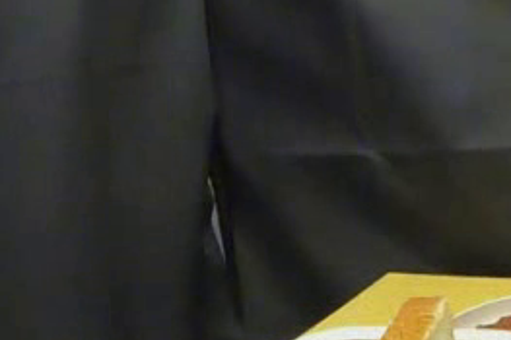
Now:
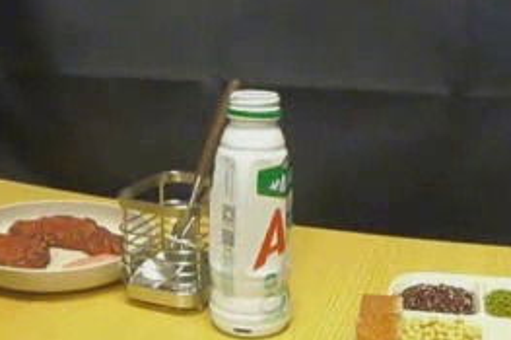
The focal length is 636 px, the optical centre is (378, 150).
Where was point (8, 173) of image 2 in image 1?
[403, 268]
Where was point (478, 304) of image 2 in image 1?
out of view
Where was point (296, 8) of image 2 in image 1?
out of view
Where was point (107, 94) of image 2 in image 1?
out of view
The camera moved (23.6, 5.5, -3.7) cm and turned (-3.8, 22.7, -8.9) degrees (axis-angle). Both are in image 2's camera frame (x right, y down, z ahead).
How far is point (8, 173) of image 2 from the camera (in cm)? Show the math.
In image 1: (403, 268)
Lens distortion: too large to triangulate
Depth ≈ 81.1 cm
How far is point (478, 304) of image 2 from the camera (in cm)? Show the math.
In image 1: out of view, so can't triangulate
Depth ≈ 50.4 cm
